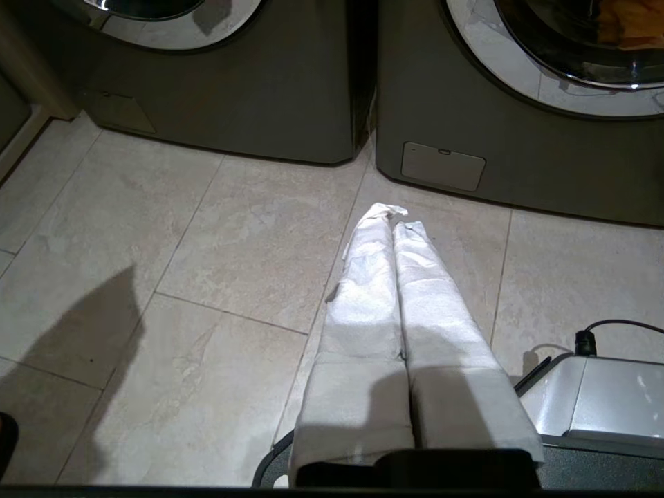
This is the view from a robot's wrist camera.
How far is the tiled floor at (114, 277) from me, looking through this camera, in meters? 1.142 meters.
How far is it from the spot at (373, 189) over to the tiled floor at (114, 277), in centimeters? 68.0 centimeters.
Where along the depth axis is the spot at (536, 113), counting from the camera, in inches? 31.4 inches.
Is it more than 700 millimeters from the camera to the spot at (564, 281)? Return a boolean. True
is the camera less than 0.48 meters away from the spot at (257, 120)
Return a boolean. False
